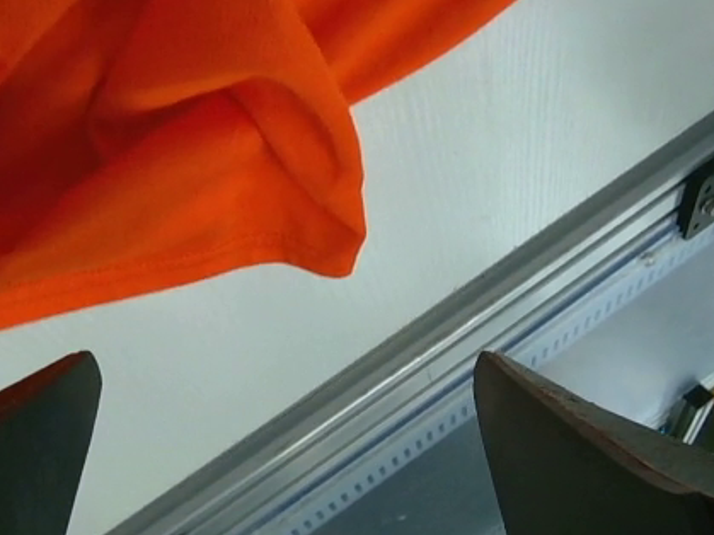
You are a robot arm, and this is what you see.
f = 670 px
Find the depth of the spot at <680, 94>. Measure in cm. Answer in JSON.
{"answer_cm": 40.0}
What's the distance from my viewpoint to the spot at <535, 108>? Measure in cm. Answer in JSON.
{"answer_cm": 32.7}
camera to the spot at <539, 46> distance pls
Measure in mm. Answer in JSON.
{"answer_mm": 301}
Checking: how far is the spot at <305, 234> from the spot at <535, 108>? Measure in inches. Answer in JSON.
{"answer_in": 5.5}
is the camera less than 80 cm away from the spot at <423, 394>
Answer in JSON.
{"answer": true}
